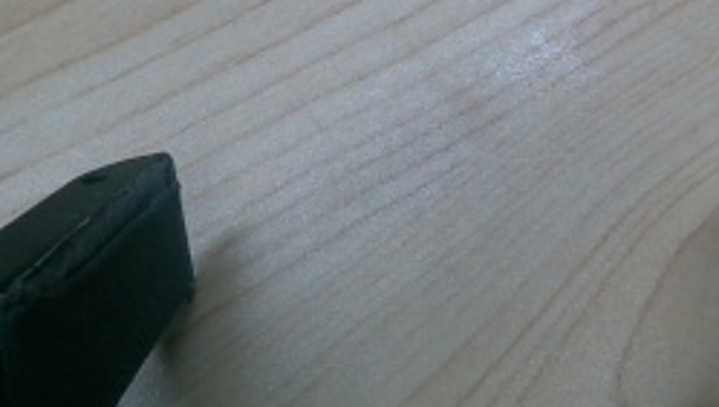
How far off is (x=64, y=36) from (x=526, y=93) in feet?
0.277

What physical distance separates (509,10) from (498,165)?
32 mm

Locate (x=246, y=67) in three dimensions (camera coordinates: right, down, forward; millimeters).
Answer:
(-19, -24, 114)

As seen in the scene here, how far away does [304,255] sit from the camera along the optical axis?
0.100 m

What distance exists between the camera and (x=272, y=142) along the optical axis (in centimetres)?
10.8

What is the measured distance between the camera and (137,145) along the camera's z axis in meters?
0.111

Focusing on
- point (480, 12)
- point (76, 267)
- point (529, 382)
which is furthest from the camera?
point (480, 12)

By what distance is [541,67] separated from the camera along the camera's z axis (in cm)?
10.7

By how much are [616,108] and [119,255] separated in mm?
79

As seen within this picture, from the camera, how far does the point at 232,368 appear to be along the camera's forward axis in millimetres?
96

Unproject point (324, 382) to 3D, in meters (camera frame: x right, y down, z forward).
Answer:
(-0.005, 0.026, 0.093)

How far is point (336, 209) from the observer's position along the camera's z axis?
0.335 feet

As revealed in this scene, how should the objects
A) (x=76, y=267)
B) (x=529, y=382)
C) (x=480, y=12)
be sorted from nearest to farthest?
(x=76, y=267) → (x=529, y=382) → (x=480, y=12)

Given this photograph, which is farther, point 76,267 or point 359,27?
point 359,27

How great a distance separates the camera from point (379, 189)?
10.2 centimetres

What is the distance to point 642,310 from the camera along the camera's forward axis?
0.090 meters

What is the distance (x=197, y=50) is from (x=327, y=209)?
0.040 meters

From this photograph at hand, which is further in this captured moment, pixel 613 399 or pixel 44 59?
pixel 44 59

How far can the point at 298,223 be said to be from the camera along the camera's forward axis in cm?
10.2

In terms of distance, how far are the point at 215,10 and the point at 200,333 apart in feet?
0.194

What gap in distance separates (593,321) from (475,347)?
0.018 m

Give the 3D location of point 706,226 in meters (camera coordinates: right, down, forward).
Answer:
(0.055, 0.004, 0.093)
